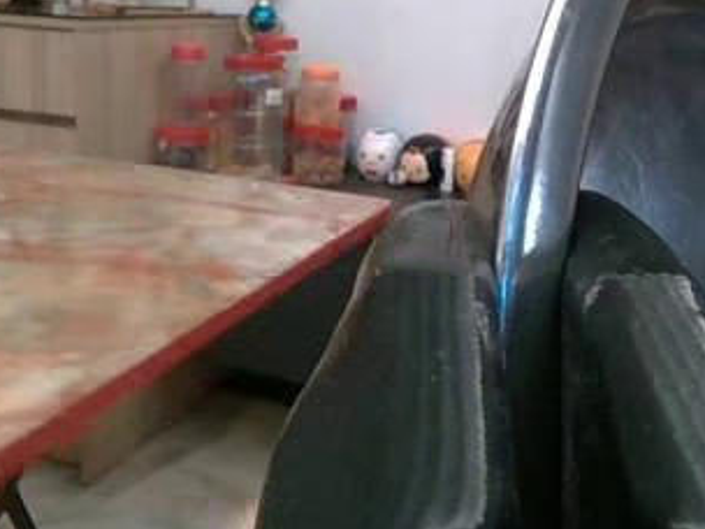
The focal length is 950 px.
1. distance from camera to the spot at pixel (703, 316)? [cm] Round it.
7 cm
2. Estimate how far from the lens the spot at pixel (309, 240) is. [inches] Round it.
36 in
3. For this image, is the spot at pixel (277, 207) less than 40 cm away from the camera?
No
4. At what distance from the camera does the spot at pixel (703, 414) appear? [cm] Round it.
6 cm
